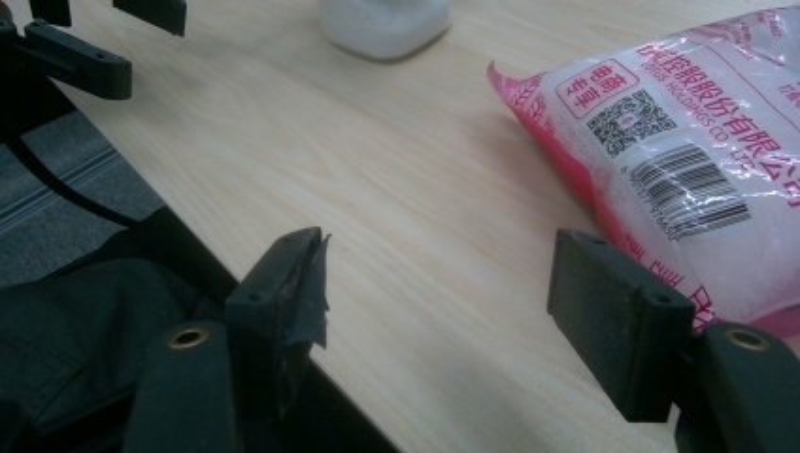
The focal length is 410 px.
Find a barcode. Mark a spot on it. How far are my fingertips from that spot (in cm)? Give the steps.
Where the fingertips would meet: at (432, 250), depth ≈ 11.2 cm
Barcode: at (695, 202), depth ≈ 11.6 cm
Forward = object depth − fingertip depth = 11.6 − 11.2 = 0.4 cm
Right of the fingertips ≈ 7.5 cm
Down from the fingertips ≈ -1.3 cm
Distance = √(forward² + right² + down²) = √(0.4² + 7.5² + (-1.3)²) = 7.6 cm
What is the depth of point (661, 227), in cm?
11.7
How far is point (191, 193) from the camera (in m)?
0.205
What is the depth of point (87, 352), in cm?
21.9
